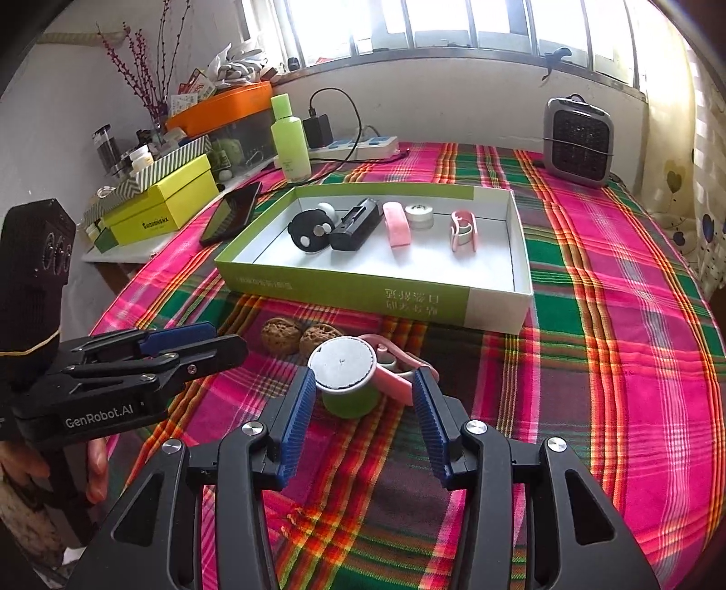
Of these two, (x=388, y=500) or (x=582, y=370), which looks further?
(x=582, y=370)

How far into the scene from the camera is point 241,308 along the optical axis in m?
0.224

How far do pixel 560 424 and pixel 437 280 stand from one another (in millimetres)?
135

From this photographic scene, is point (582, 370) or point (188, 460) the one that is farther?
point (582, 370)

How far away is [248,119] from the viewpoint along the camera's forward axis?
1.722ft

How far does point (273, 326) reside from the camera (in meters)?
0.173

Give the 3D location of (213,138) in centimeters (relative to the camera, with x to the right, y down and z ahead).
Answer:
(-34.7, -39.4, 50.9)

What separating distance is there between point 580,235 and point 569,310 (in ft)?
0.400

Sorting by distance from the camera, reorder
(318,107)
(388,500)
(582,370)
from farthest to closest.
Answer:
(318,107) > (582,370) > (388,500)

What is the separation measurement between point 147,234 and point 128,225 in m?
0.065

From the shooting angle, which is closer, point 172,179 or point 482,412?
point 482,412

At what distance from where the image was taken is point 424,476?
115 millimetres

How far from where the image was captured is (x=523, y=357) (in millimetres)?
148

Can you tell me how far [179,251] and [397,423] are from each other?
0.376 m

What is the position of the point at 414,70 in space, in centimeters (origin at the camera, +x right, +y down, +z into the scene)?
(11.9, -52.0, 44.8)

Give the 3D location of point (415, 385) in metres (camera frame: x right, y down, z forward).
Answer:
(0.023, 0.034, 0.114)

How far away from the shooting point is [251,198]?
0.384 metres

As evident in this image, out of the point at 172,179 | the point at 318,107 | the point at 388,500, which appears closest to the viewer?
the point at 388,500

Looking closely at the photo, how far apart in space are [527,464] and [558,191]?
14.93 inches

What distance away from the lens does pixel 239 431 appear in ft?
0.241

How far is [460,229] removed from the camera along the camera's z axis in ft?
0.737

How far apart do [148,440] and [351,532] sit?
0.519ft

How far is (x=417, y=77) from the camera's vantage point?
18.09 inches
